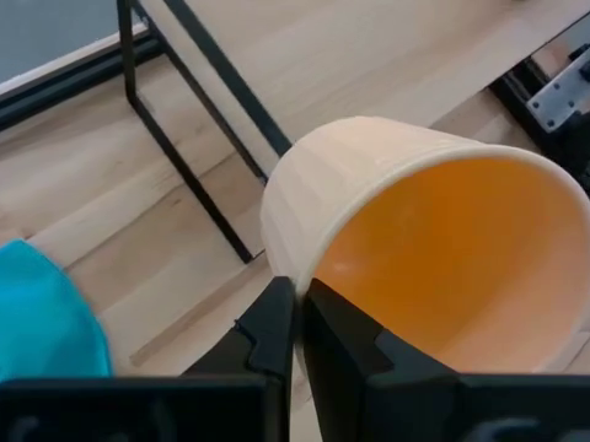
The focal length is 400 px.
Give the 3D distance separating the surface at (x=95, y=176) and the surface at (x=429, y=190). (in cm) 30.7 cm
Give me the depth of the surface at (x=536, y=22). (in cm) 37.7 cm
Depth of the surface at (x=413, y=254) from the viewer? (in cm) 16.4 cm
